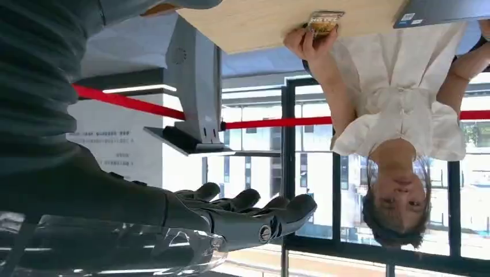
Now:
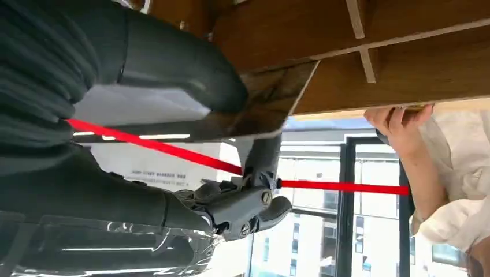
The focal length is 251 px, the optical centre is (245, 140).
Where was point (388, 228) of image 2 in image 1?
[325, 161]
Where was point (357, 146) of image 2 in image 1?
[297, 88]
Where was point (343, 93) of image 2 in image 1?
out of view
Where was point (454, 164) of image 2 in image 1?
[361, 88]
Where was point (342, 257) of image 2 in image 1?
[287, 189]
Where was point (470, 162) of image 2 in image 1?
[373, 85]
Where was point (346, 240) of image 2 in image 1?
[289, 174]
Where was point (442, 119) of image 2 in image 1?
[352, 48]
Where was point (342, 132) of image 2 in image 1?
[282, 75]
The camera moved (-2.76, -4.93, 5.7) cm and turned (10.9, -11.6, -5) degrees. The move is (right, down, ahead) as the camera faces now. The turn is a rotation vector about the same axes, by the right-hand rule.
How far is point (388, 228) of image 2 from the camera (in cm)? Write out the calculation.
In image 1: (325, 161)
Lens distortion: small
With the camera's turn undone = (325, 161) rotated by (-10.9, 11.6, 5) degrees = (386, 225)
Parallax in y = 225 − 228 = -3 px, too small to triangulate
Depth by eye ≈ 308.5 cm
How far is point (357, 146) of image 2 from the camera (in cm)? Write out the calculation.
In image 1: (297, 88)
Lens distortion: small
With the camera's turn undone = (297, 88) rotated by (-10.9, 11.6, 5) degrees = (354, 142)
Parallax in y = 142 − 146 = -4 px, too small to triangulate
Depth by eye ≈ 330.2 cm
